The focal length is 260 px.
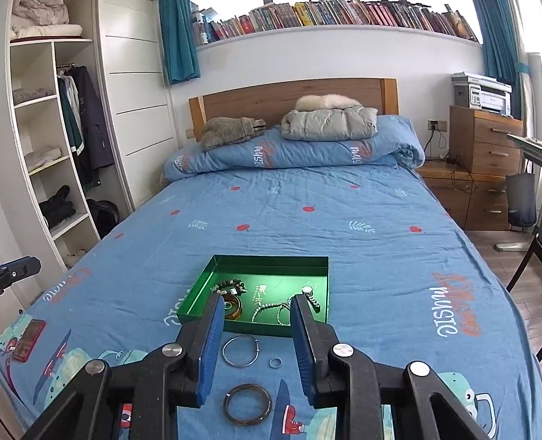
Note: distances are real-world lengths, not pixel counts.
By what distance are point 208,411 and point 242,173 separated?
4.277 feet

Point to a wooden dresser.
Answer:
(482,144)

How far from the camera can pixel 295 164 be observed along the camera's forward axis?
4.679ft

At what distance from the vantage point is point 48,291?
0.652m

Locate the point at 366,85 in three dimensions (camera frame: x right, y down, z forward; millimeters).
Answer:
(677, -952, 1564)

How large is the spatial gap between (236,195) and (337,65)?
125.5 centimetres

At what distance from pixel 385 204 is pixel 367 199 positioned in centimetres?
7.6

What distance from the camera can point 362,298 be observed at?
511mm

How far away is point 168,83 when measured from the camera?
6.127 ft

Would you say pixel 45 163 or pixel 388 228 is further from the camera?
pixel 45 163

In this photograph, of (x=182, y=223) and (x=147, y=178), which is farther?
(x=147, y=178)

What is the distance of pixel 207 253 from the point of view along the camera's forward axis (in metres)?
0.742

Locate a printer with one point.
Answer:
[482,94]

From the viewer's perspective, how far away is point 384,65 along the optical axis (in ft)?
4.925

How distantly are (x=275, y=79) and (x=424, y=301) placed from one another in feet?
5.798

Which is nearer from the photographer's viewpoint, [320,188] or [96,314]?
[96,314]

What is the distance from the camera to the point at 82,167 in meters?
1.249

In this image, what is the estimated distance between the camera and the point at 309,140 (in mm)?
1395

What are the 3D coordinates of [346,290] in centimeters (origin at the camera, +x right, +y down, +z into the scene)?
(16.7, 15.4, 54.1)
